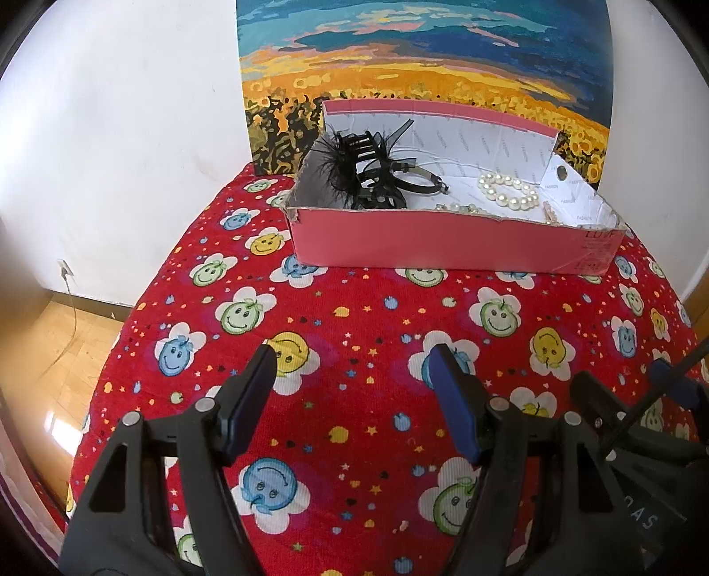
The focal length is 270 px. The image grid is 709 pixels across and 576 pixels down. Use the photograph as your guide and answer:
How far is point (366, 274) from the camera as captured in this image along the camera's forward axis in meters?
0.181

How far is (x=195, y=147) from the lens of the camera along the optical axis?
347 millimetres

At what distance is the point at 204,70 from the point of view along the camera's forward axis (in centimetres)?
25.5

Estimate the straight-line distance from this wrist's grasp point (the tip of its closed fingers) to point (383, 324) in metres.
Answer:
0.032

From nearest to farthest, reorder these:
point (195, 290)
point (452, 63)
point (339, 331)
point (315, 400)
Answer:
point (315, 400) → point (339, 331) → point (195, 290) → point (452, 63)

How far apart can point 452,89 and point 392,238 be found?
0.698 feet

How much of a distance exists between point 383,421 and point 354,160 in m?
0.176

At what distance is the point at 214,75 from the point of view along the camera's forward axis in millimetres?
263

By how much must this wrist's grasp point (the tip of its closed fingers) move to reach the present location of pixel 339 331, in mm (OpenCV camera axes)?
(-6, -7, 22)

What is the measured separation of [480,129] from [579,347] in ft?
0.774

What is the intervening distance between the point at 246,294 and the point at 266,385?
0.295 ft

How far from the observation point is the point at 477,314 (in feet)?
0.499

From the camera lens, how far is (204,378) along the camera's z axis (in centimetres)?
13.2

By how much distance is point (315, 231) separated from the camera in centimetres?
16.5

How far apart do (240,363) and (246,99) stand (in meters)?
0.296

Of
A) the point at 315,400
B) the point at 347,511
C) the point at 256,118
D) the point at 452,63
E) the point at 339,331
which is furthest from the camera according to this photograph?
the point at 256,118

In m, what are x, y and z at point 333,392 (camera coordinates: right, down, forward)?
(-0.008, 0.055, 0.128)

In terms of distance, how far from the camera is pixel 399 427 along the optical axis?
4.46 inches

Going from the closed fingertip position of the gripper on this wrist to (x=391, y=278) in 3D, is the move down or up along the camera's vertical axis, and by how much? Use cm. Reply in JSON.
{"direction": "up", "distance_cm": 3.7}

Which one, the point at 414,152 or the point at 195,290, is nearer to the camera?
the point at 195,290

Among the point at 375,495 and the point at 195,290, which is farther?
the point at 195,290

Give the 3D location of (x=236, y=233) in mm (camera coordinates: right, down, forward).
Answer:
(-102, -44, 227)

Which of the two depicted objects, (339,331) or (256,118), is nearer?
(339,331)

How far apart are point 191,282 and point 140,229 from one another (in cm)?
47.3

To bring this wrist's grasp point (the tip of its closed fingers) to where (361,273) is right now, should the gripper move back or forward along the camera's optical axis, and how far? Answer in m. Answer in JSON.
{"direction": "forward", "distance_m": 0.053}

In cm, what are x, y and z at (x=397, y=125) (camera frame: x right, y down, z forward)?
(5.0, -16.6, 25.0)

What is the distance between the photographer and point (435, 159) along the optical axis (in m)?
0.277
